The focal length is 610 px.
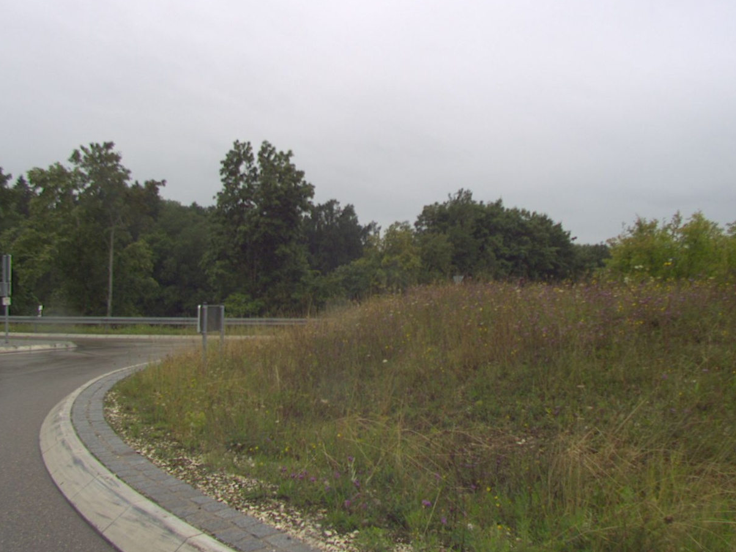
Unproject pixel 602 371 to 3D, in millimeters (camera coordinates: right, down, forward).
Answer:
(2239, 889, 5955)

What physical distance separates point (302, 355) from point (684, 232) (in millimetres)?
7210

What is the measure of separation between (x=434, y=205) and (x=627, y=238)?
45.4 m

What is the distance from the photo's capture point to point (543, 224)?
227ft

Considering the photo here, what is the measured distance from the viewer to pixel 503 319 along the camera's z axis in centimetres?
787

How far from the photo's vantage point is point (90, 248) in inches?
1653

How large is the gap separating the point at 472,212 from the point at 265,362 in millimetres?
48004

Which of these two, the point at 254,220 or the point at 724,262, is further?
the point at 254,220

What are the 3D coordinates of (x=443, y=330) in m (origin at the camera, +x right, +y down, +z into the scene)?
(1.03, 0.73, 8.52)

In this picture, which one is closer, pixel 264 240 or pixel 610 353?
pixel 610 353

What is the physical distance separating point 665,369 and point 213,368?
22.6 ft

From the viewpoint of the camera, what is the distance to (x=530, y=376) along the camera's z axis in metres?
6.41

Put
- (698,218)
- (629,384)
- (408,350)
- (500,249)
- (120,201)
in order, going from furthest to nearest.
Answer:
(500,249)
(120,201)
(698,218)
(408,350)
(629,384)

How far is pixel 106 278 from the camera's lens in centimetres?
4472

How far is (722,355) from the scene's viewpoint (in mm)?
5788

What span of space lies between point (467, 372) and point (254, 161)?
34.3 metres

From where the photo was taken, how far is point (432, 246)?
49.7 m

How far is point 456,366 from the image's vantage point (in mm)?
7348

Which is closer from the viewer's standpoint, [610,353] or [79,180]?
[610,353]

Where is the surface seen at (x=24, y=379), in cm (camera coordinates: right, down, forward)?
(-661, 194, 1143)

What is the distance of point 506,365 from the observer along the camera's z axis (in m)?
6.96

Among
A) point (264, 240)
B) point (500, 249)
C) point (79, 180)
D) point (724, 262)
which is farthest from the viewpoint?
point (500, 249)

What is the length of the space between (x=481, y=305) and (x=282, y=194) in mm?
28008
